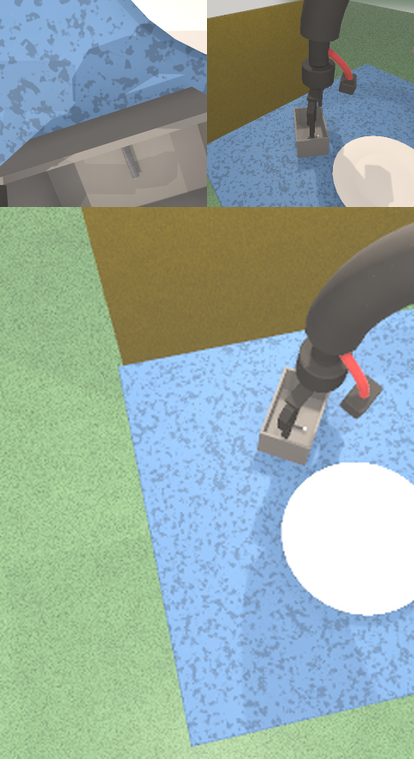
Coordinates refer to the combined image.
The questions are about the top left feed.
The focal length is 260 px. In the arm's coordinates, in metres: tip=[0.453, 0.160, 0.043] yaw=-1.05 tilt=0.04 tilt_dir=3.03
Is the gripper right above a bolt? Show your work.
Bolt: pixel (130, 162)
Spot straight below the gripper: (122, 146)
Gap right in the picture ≈ 0.006 m
Gap up in the picture ≈ -0.012 m
Picture right, in the arm's axes = (cos(yaw), sin(yaw)) = (cos(-1.05), sin(-1.05)) = (0.498, -0.867)
Picture up, in the arm's axes = (-sin(yaw), cos(yaw)) = (0.867, 0.498)
Move = gap right × picture right + gap up × picture up = 0.006 × (0.498, -0.867) + (-0.012) × (0.867, 0.498) = (-0.007, -0.011) m
Target = tip + move = (0.453, 0.160) + (-0.007, -0.011) = (0.446, 0.149) m
Length of the move = √((-0.007)² + (-0.011)²) = 0.013 m
Lined up (within 0.02 m)? 0.013 < 0.02, so yes
